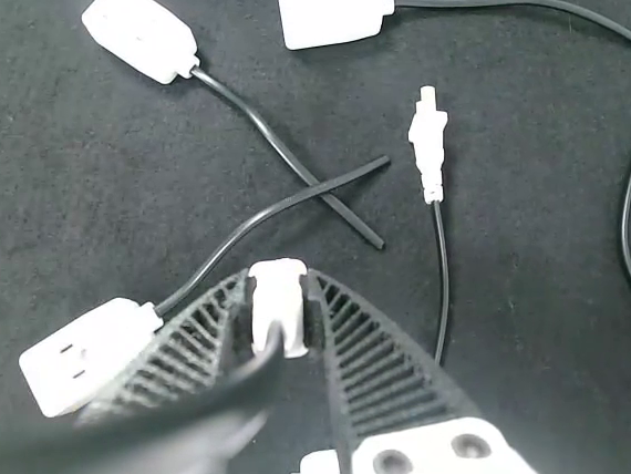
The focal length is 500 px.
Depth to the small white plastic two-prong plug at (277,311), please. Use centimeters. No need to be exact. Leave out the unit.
12
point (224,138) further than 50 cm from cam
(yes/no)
No
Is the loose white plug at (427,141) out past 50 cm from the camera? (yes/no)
No
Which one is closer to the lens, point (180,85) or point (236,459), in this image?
point (236,459)
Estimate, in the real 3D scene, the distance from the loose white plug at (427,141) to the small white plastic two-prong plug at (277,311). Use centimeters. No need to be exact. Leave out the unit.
13
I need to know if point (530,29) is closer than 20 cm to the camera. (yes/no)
No
